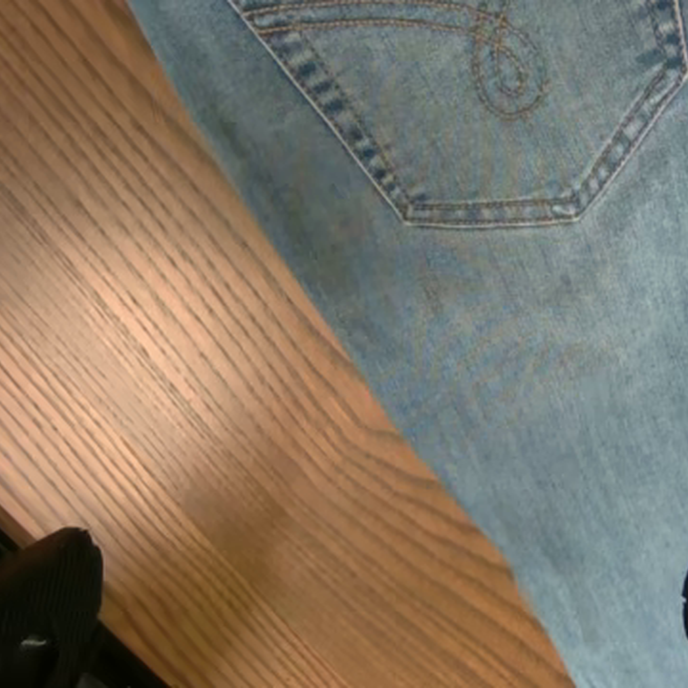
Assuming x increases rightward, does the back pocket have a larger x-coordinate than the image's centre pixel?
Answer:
Yes
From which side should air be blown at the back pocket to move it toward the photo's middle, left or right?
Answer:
Right
